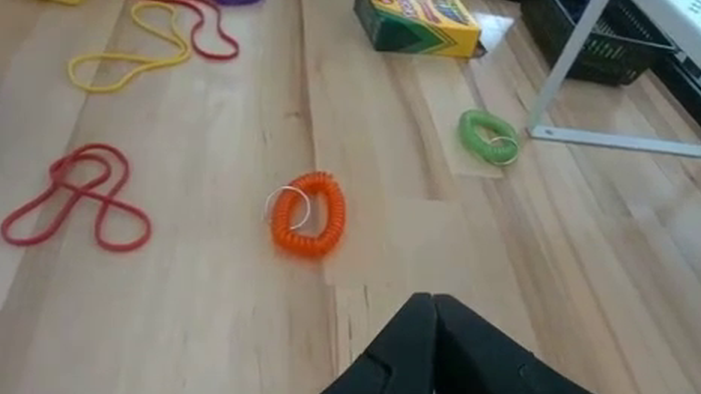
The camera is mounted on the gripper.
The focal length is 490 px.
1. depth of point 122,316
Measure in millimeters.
Estimated at 221 millimeters.
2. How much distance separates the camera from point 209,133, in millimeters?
Its depth is about 315 millimeters.
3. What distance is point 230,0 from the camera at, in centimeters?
I'd estimate 43 centimeters.
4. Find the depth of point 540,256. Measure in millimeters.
The camera is 293 millimeters from point 540,256.
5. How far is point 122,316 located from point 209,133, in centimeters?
Estimated: 13 centimeters.
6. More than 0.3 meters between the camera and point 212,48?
yes
